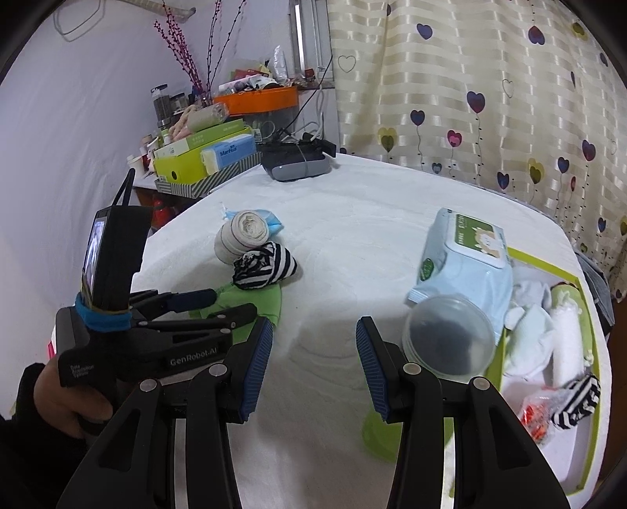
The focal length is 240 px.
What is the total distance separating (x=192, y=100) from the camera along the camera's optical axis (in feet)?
2.962

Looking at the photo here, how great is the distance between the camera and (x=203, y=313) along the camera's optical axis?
0.230 meters

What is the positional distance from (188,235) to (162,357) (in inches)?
11.52

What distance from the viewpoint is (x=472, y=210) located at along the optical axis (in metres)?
0.356

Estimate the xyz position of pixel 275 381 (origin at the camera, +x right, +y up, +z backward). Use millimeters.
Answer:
(-30, -98, -181)

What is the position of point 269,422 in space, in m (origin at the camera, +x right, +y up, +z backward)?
(-0.032, -0.123, -0.154)

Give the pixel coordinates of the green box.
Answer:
(584, 313)

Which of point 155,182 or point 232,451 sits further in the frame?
point 155,182

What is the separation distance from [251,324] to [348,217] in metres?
0.217

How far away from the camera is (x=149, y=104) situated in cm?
73.6

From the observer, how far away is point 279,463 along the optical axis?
12.8 cm

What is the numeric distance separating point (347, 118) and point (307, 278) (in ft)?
1.684

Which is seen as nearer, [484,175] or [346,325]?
[346,325]

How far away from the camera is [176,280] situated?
0.280 m

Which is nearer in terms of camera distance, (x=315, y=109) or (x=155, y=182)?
(x=155, y=182)

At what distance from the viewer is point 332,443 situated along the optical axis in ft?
0.456

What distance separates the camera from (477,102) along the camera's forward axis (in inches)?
16.95

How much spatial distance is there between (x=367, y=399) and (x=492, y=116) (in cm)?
70.2
